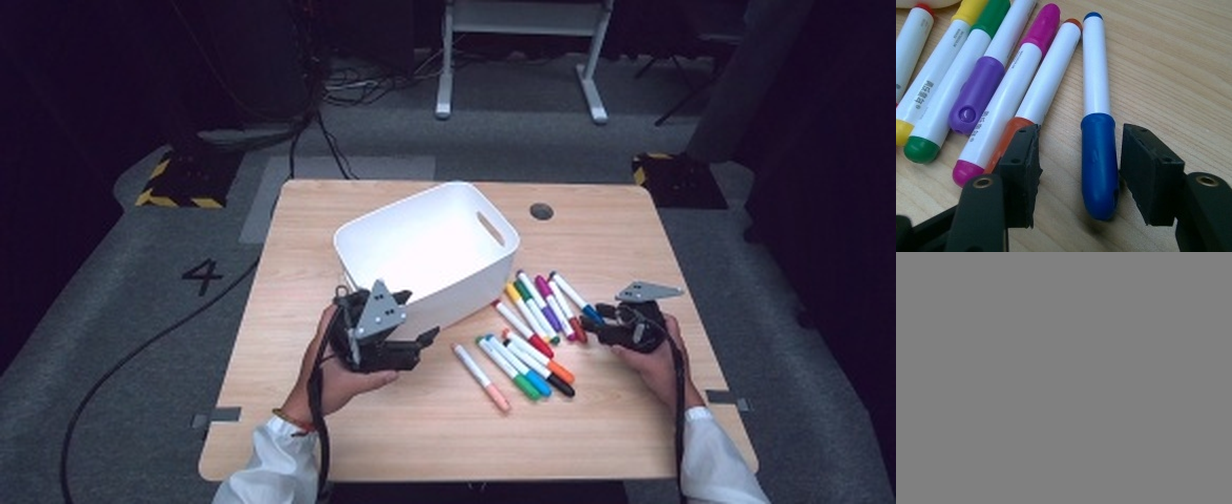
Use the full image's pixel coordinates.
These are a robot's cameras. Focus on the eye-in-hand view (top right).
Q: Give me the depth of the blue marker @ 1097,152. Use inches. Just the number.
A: 3.4
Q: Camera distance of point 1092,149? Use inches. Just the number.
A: 3.5
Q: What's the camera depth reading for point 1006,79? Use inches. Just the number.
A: 4.7
